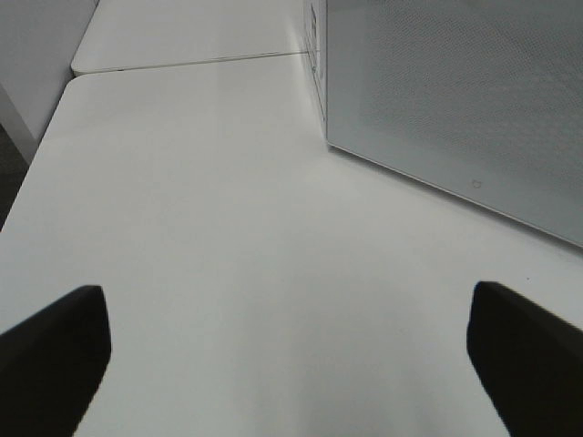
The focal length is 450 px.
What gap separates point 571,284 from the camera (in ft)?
1.286

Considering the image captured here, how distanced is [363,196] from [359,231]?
4.9cm

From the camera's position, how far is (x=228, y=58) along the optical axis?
2.243ft

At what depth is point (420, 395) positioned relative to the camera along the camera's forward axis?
34.1 centimetres

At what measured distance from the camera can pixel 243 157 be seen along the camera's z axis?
1.754 ft

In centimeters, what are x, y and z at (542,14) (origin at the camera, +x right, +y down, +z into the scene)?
(15.7, -11.5, 28.1)

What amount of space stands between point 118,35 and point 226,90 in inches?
10.30

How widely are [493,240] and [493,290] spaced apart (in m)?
0.348

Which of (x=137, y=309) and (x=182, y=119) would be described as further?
(x=182, y=119)

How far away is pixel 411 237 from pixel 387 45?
0.181m

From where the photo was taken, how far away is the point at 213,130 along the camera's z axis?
0.571 m

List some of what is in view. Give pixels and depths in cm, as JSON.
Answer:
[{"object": "door", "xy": [455, 101], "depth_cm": 35.7}]

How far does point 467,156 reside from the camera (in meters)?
0.393

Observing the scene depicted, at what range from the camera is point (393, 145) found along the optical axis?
1.427 feet

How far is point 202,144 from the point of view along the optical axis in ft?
1.821

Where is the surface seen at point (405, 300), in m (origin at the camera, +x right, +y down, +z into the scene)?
(0.101, 0.089, 0.394)

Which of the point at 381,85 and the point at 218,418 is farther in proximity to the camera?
the point at 381,85

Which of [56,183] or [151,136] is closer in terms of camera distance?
[56,183]
